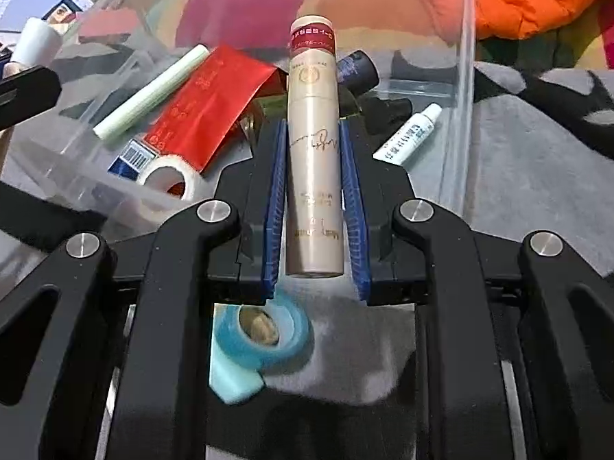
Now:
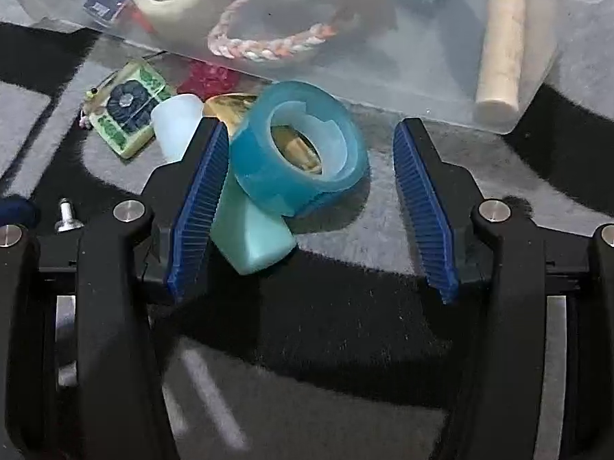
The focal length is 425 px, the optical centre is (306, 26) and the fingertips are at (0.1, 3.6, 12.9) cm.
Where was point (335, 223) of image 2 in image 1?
[290, 369]
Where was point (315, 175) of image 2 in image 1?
[273, 347]
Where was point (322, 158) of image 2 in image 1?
[278, 329]
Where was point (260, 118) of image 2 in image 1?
[234, 314]
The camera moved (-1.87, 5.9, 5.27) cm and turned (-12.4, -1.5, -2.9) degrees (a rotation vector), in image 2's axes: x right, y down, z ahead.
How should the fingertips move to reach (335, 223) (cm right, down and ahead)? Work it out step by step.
In image 1: (290, 369)
Lens distortion: too large to triangulate
Depth: about 12.5 cm
Right of the camera: about 0.9 cm
Down from the camera: about 6.3 cm
From the fingertips = (right, down, depth) - fingertips = (0.9, 6.3, 12.5) - (0.1, 3.6, 12.9) = (0.8, 2.7, -0.4) cm
Between the fingers? no
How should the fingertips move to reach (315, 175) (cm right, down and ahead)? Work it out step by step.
In image 1: (273, 347)
Lens distortion: too large to triangulate
Depth: about 11.3 cm
Right of the camera: about 0.3 cm
Down from the camera: about 4.2 cm
From the fingertips = (right, down, depth) - fingertips = (0.3, 4.2, 11.3) - (0.1, 3.6, 12.9) = (0.2, 0.6, -1.6) cm
Between the fingers? yes
